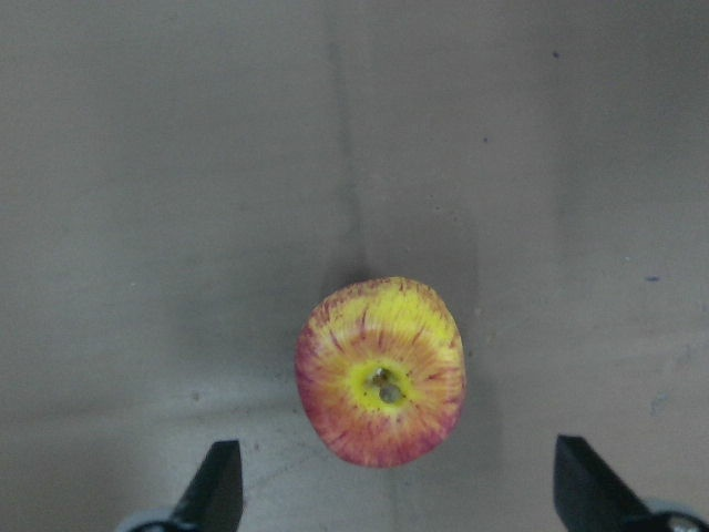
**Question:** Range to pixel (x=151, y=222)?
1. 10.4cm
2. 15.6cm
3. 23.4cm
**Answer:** 3

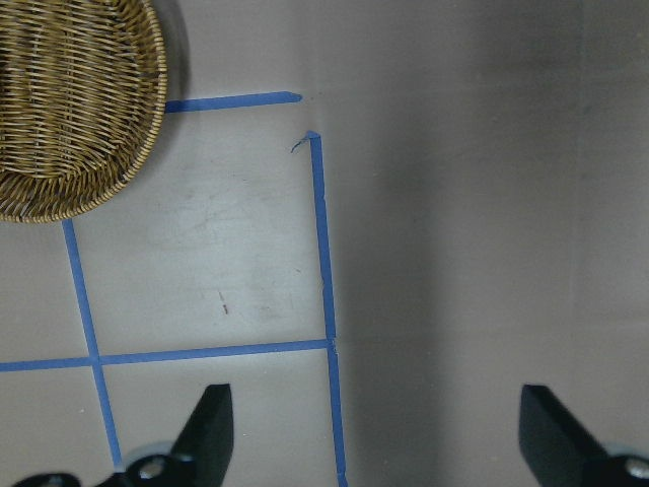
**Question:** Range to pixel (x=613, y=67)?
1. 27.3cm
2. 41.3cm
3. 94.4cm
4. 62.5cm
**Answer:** 2

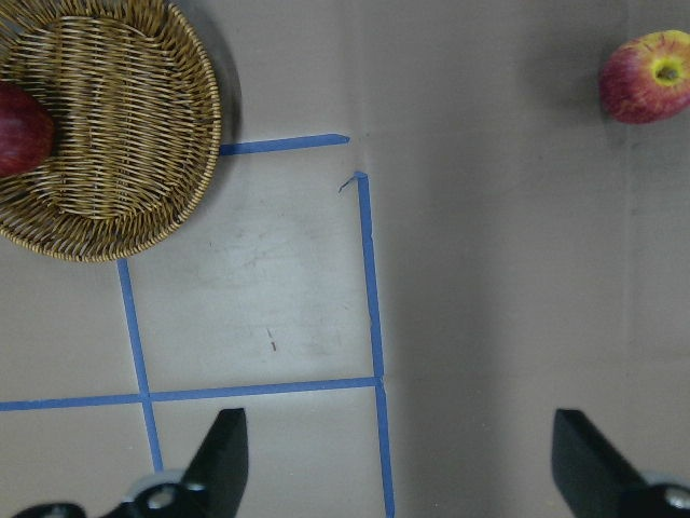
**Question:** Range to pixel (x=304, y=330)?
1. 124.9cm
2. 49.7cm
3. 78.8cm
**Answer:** 2

